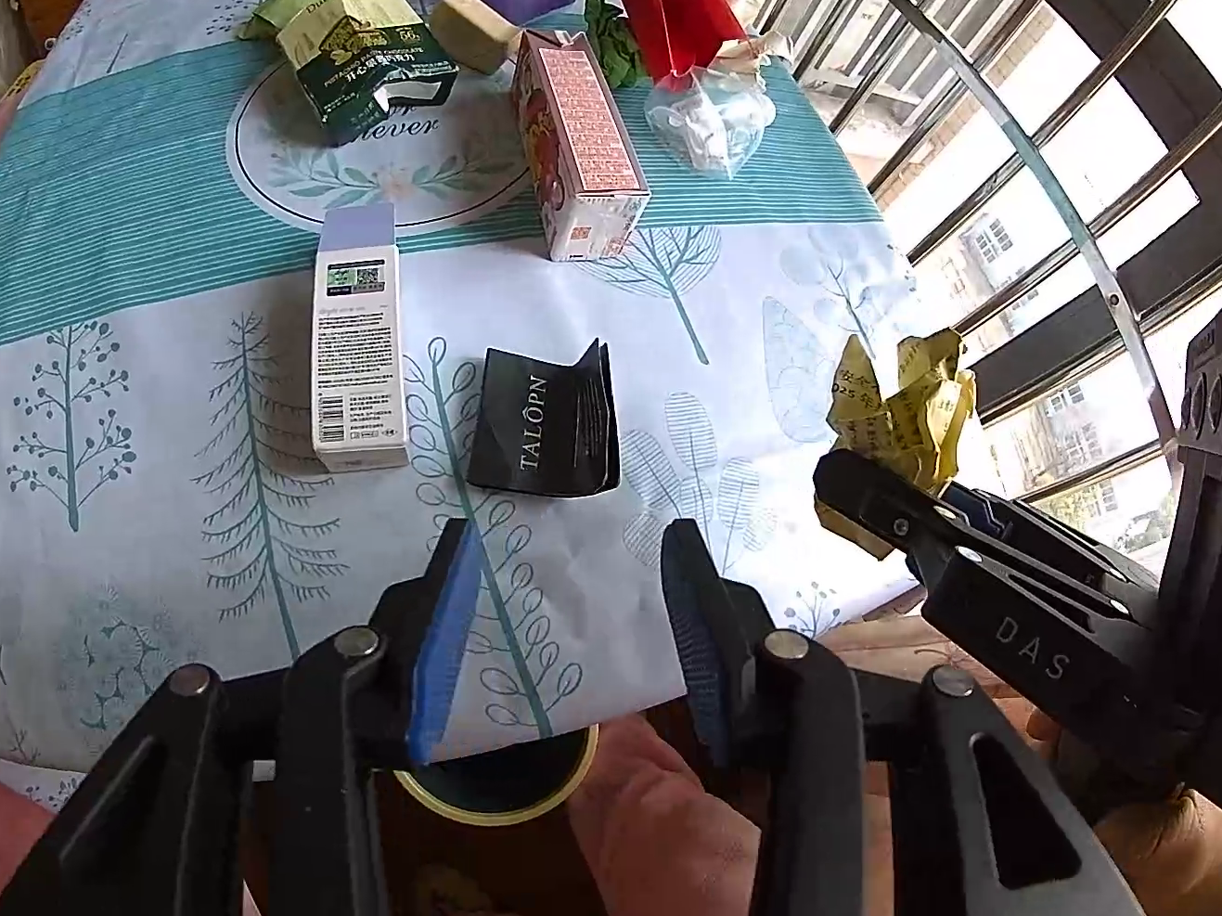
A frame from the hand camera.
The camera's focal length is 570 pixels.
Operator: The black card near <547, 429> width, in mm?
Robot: Around 57 mm, I'd say.
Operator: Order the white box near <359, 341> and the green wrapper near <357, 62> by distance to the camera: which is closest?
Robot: The white box, it seems.
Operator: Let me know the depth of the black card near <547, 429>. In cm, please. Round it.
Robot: Roughly 24 cm from the viewpoint.
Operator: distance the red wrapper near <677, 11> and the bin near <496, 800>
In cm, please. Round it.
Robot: Looks like 78 cm.
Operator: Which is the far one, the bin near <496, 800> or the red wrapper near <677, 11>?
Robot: The bin, I'd say.
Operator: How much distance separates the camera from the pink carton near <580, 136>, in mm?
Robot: Depth: 251 mm.
